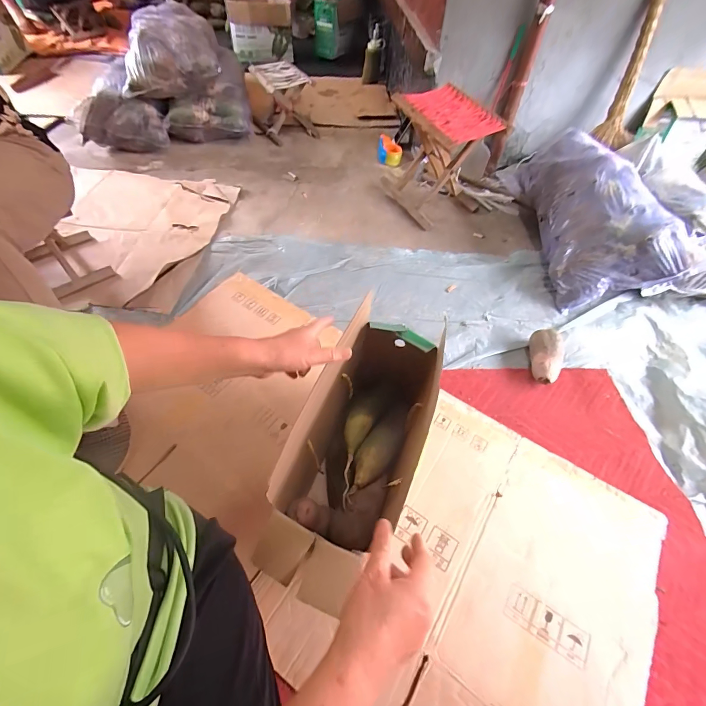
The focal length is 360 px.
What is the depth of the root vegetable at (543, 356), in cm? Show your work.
Edge pixels: (545, 329), (545, 384)
Real span ≈ 14.3 cm
Span in pixels = 384 − 329 = 55 px
Distance from the camera = focal length × real span / span in pixels = 360 × 14.3 / 55 = 93.6 cm
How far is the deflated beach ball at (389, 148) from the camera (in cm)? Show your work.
Edge pixels: (387, 135), (387, 166)
Real span ≈ 13.7 cm
Span in pixels = 166 − 135 = 31 px
Distance from the camera = focal length × real span / span in pixels = 360 × 13.7 / 31 = 159.1 cm
